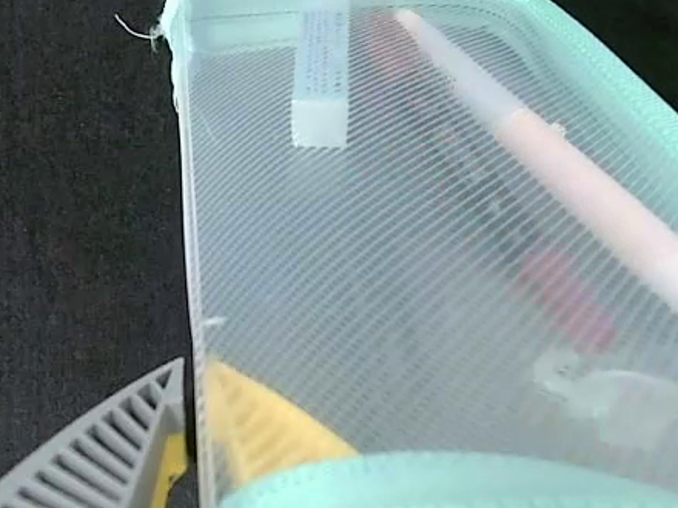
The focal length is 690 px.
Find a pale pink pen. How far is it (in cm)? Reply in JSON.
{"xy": [570, 203], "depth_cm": 19.0}
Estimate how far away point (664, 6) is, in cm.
25.2
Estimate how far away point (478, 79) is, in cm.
21.9
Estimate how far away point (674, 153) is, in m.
0.185
